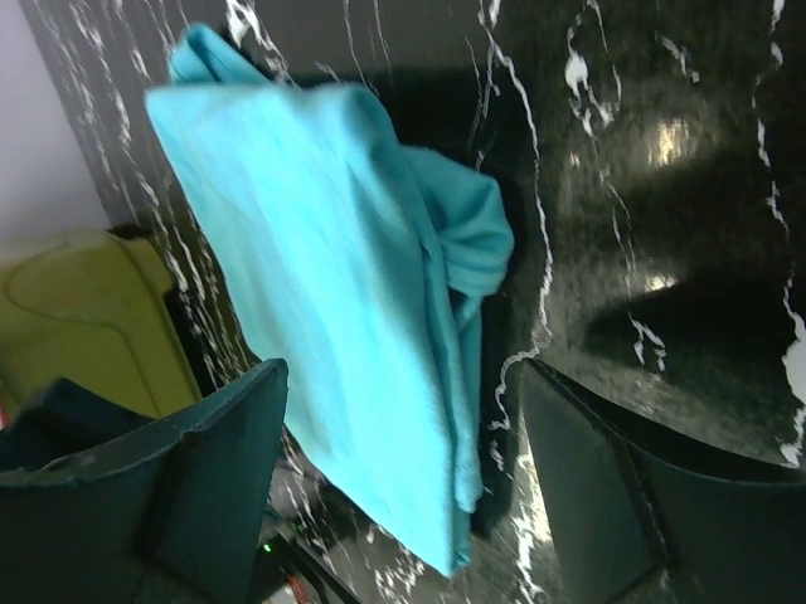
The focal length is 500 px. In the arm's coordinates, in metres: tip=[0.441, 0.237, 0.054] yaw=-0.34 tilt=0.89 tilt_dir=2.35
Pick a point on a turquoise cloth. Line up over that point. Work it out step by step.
Turquoise cloth: pixel (362, 246)
Where the gripper would land: (461, 338)
Offset right in the picture ~ -0.024 m
Offset up in the picture ~ 0.032 m
Picture right, in the arm's axes = (cos(yaw), sin(yaw)) = (cos(-0.34), sin(-0.34)) = (0.943, -0.333)
Picture up, in the arm's axes = (-sin(yaw), cos(yaw)) = (0.333, 0.943)
Move = offset right * picture right + offset up * picture up = -0.024 * (0.943, -0.333) + 0.032 * (0.333, 0.943) = (-0.012, 0.038) m
Goal = tip + move = (0.441, 0.237) + (-0.012, 0.038) = (0.429, 0.275) m
Length of the move = sqrt((-0.012)**2 + 0.038**2) = 0.040 m
Lined up to begin with (within 0.02 m)? 0.040 >= 0.02, so no
